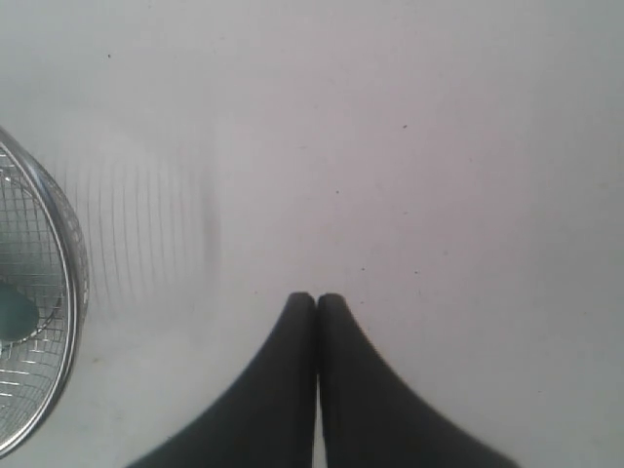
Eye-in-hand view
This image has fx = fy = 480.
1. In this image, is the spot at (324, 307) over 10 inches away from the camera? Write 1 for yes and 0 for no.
0
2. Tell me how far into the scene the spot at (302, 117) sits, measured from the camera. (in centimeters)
24.2 centimeters
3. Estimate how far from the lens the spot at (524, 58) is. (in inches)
8.8 inches
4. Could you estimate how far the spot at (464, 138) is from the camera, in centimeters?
23.1 centimeters
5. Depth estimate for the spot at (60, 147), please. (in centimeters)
26.5 centimeters
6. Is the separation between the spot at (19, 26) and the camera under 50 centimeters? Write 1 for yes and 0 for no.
1
